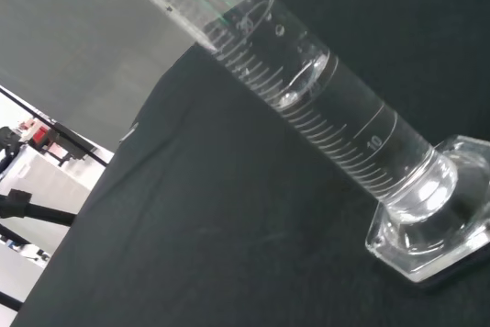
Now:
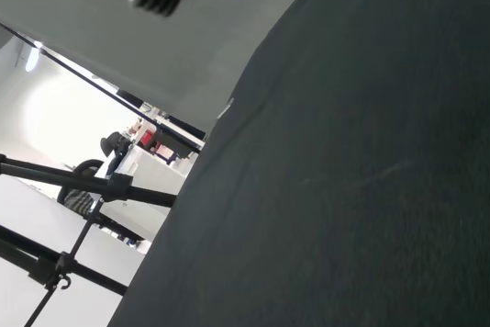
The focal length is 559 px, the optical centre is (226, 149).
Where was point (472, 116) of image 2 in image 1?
[329, 206]
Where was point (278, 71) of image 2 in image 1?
[183, 109]
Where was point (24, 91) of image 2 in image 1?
out of view
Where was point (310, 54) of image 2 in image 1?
[213, 102]
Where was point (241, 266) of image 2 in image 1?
[141, 302]
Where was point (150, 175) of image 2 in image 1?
[43, 180]
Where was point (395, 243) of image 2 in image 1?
[268, 303]
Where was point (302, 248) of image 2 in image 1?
[195, 294]
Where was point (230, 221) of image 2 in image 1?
[132, 255]
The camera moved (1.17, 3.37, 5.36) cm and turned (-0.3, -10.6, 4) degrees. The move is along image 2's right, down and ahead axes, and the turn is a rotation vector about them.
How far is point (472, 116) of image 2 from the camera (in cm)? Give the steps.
Match in image 1: (329, 206)
Lens distortion: small
With the camera's turn undone = (329, 206) rotated by (0.3, 10.6, -4) degrees = (445, 195)
Parallax in y = 195 - 116 = 79 px
Pixels from centre = 195 - 149 = 46 px
Depth = (focal length * move down - pixels from centre * move ahead) / parallax = (559 * 3.37 - 46 * 5.36) / 79 = (1883.83 - 246.56) / 79 = 1637.27 / 79 = 20.7 cm
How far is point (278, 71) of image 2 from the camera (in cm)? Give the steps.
Match in image 1: (183, 109)
Lens distortion: small
With the camera's turn undone = (183, 109) rotated by (0.3, 10.6, -4) degrees = (284, 105)
Parallax in y = 105 - 71 = 34 px
Pixels from centre = 105 - 149 = -44 px
Depth = (focal length * move down - pixels from centre * move ahead) / parallax = (559 * 3.37 - (-44) * 5.36) / 34 = (1883.83 - (-235.84)) / 34 = 2119.67 / 34 = 62.3 cm
